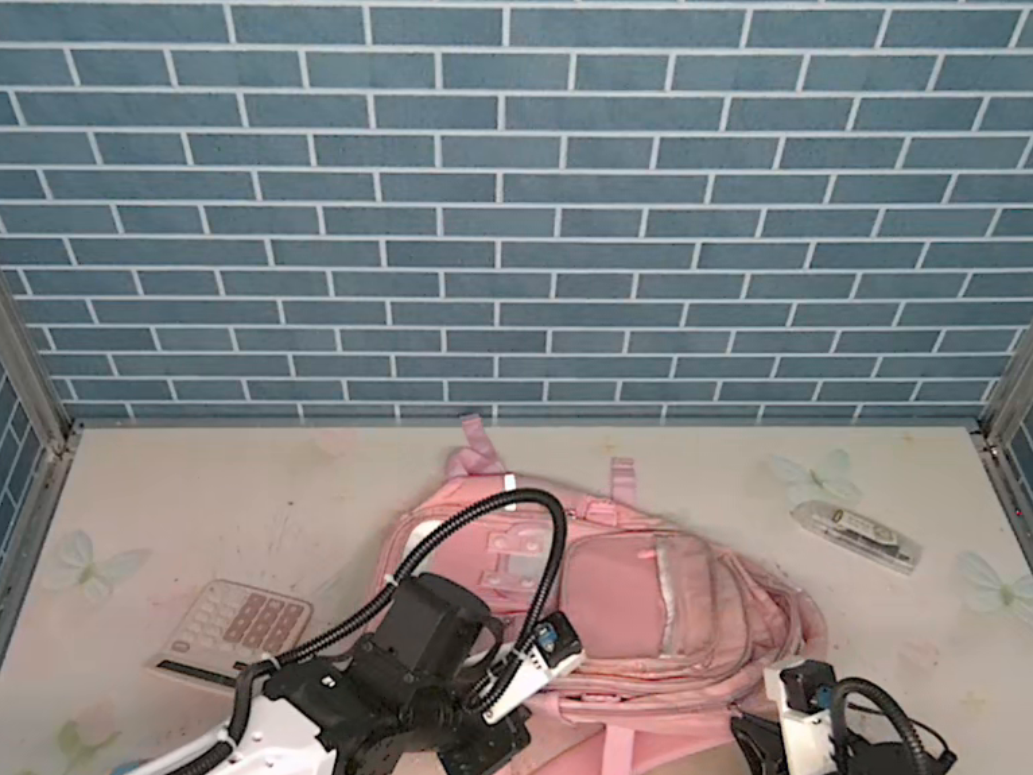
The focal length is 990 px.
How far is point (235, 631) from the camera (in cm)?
101.4
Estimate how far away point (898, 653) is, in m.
1.032
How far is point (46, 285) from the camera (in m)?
1.113
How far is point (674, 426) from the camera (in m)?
1.276
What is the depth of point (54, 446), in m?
1.267
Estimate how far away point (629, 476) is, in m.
1.193
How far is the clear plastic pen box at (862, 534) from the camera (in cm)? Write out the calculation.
Real size ≈ 13.6 cm
Endpoints: (805, 505), (918, 562)
Apparent size = √((918 - 805)² + (562 - 505)²) = 127 px
Depth = focal length · real size / apparent size = 990 · 13.6 / 127 = 106.0 cm
